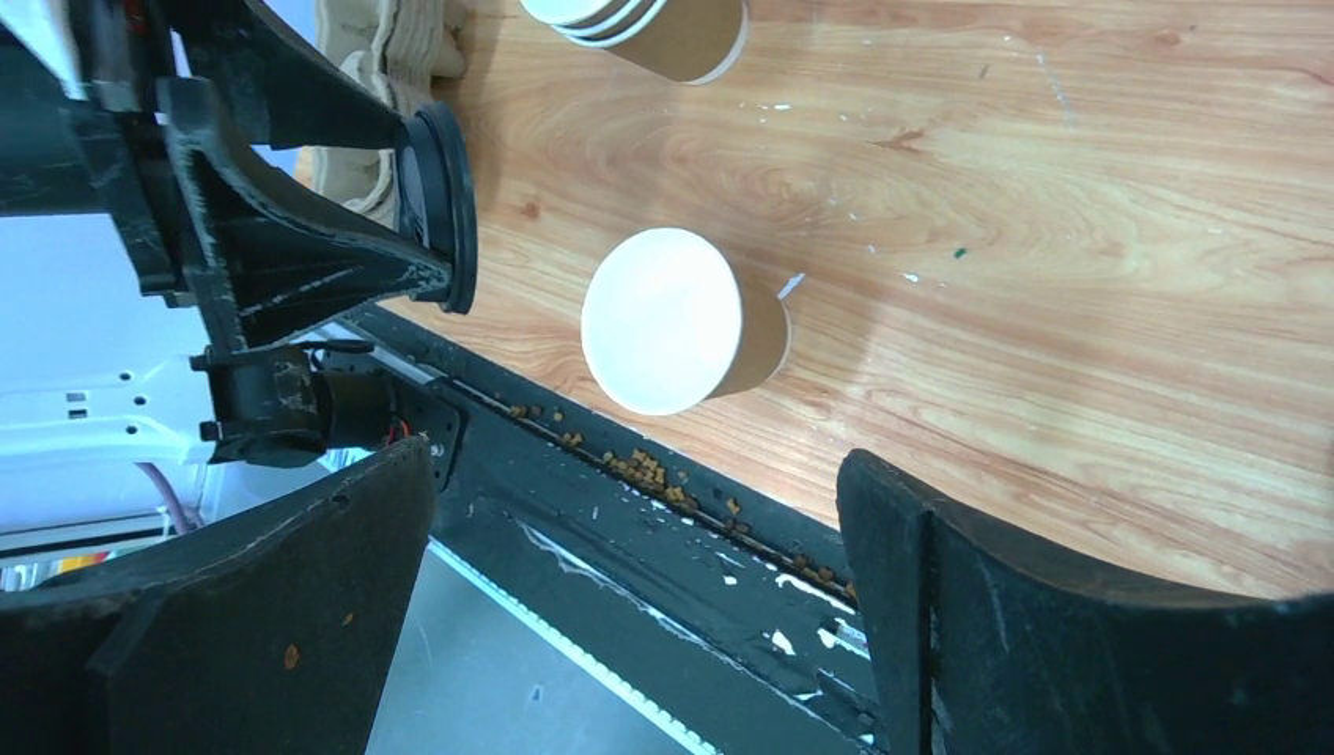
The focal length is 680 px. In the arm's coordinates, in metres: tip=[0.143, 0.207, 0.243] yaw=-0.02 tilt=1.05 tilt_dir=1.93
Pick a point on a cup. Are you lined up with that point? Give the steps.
Cup: at (683, 329)
Going straight down, the gripper lands at: (901, 429)
Gap right in the picture: about -0.073 m
Gap up in the picture: about 0.048 m
Picture right, in the arm's axes = (cos(yaw), sin(yaw)) = (cos(-0.02), sin(-0.02)) = (1.000, -0.020)
Picture up, in the arm's axes = (-sin(yaw), cos(yaw)) = (0.020, 1.000)
Move = gap right * picture right + gap up * picture up = -0.073 * (1.000, -0.020) + 0.048 * (0.020, 1.000) = (-0.072, 0.049) m
New position = tip + move = (0.143, 0.207) + (-0.072, 0.049) = (0.071, 0.256) m
Length of the move = sqrt((-0.072)^2 + 0.049^2) = 0.087 m
Lined up (within 0.02 m)? 0.087 >= 0.02, so no
